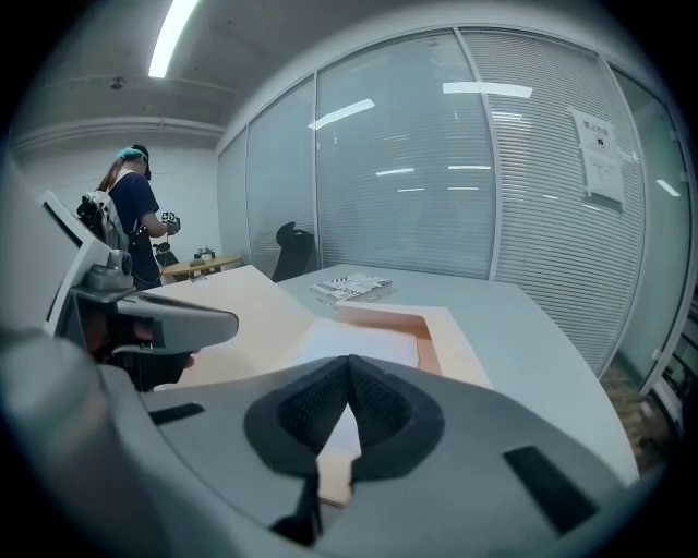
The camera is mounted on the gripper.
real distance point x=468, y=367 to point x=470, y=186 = 82.5 cm.
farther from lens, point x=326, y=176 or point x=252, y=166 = Point x=252, y=166.
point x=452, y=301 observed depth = 46.7 cm.
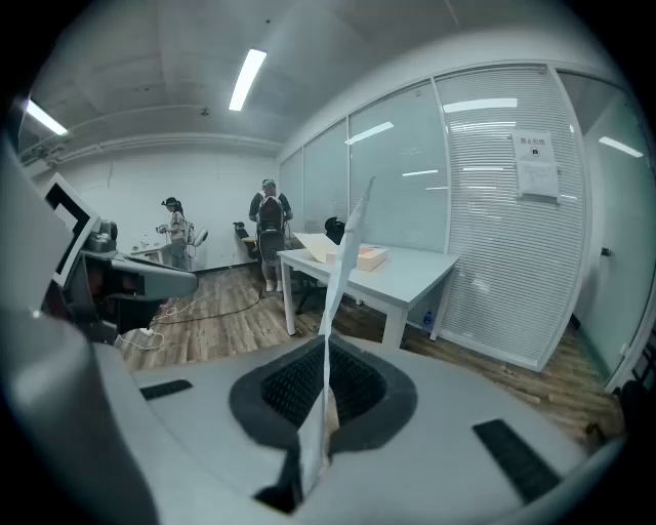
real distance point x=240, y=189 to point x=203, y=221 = 104.1 cm.
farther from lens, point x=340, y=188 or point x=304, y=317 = Point x=340, y=188.
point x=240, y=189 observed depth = 292.4 cm.
